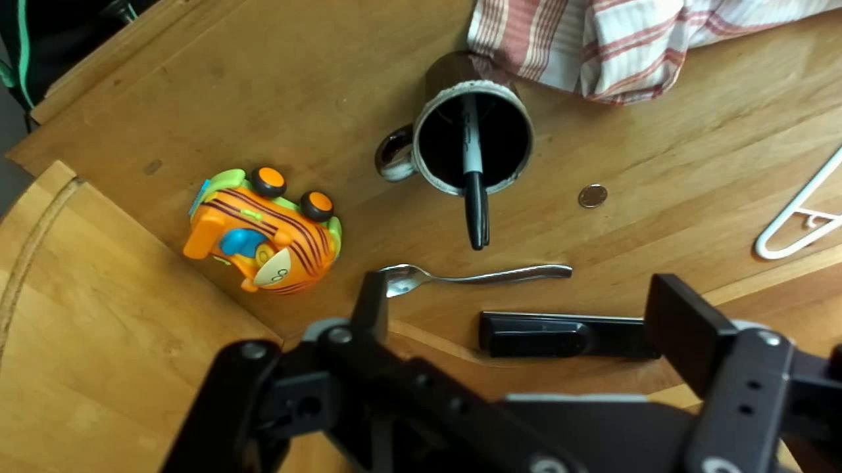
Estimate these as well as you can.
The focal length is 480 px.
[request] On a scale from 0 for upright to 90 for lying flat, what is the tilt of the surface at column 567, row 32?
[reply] Approx. 81 degrees
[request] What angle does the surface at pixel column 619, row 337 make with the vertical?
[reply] Approx. 74 degrees
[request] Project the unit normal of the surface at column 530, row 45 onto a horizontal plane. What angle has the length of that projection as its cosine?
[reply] Approx. 58 degrees
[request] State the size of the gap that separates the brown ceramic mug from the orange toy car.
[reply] Approx. 8.3 cm
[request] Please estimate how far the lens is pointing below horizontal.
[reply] Approx. 51 degrees
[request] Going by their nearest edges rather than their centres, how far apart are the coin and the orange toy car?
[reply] Approx. 21.0 cm
